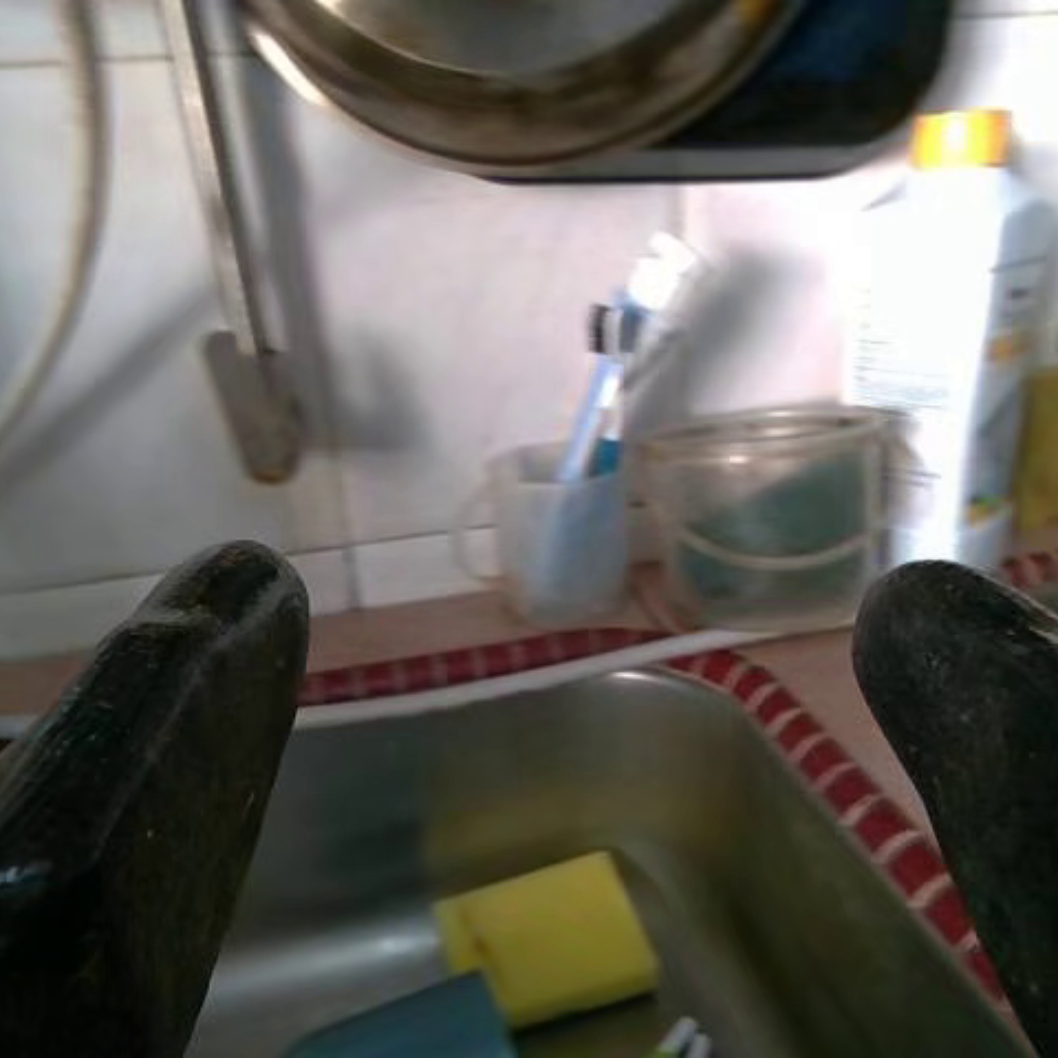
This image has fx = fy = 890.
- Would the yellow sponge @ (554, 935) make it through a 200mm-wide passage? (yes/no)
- yes
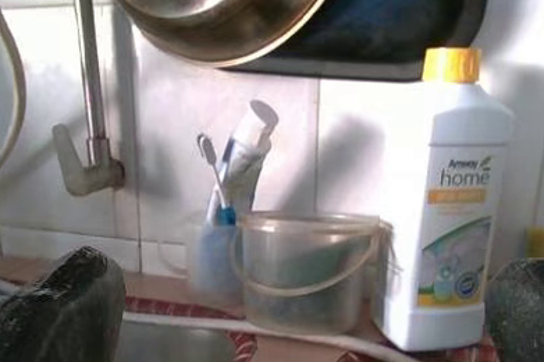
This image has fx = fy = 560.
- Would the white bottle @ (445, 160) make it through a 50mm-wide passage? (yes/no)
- no
